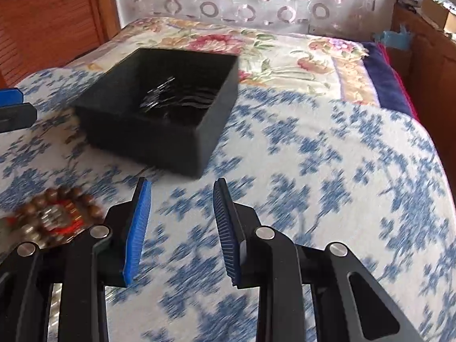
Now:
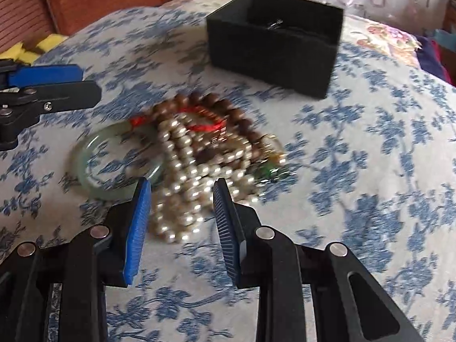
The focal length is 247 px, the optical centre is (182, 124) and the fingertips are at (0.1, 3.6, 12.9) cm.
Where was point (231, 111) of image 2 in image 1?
[90, 206]
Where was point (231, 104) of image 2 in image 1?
[93, 197]
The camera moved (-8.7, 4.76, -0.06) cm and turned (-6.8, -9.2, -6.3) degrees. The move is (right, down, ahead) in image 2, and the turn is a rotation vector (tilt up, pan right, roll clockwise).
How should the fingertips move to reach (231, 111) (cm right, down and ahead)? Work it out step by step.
Match in image 1: (90, 206)
Lens distortion: too large to triangulate
Depth ~ 19.3 cm
Right of the camera = (x - centre x) * depth / focal length = (231 - 182) * 19.3 / 247 = 3.8 cm
Down from the camera = (y - centre y) * depth / focal length = (111 - 124) * 19.3 / 247 = -1.0 cm
Offset = (right, down, depth) - fingertips = (3.8, -1.0, 19.3) - (0.1, 3.6, 12.9) = (3.7, -4.6, 6.4) cm
Is that point where the fingertips would close? no
